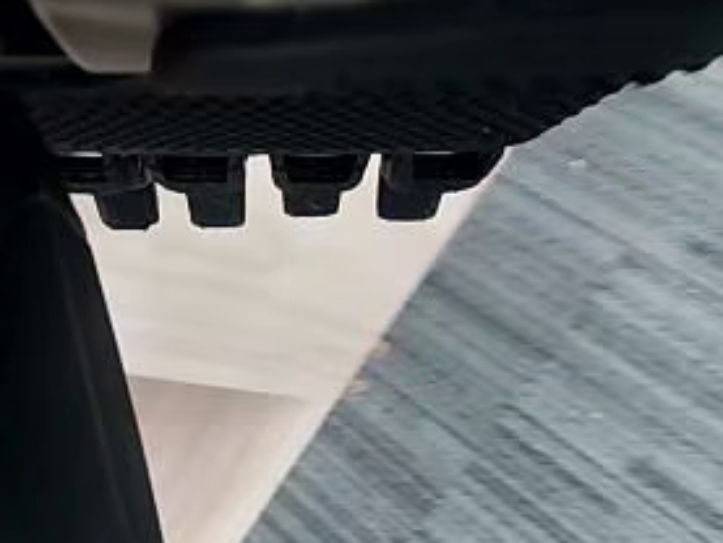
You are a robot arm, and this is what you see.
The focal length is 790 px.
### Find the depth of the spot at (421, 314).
25 inches.

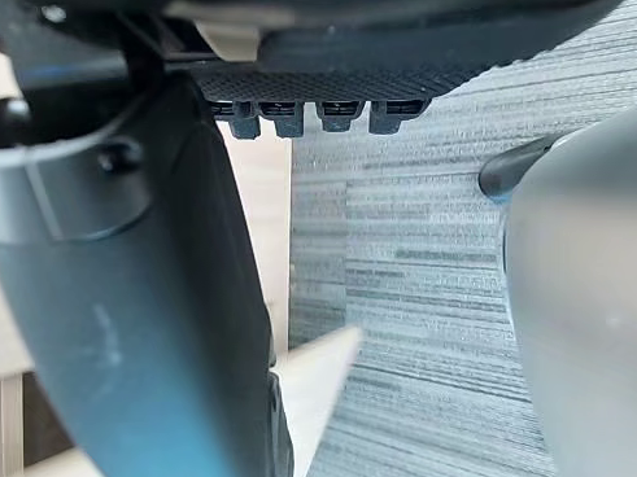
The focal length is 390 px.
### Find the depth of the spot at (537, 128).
21 inches.

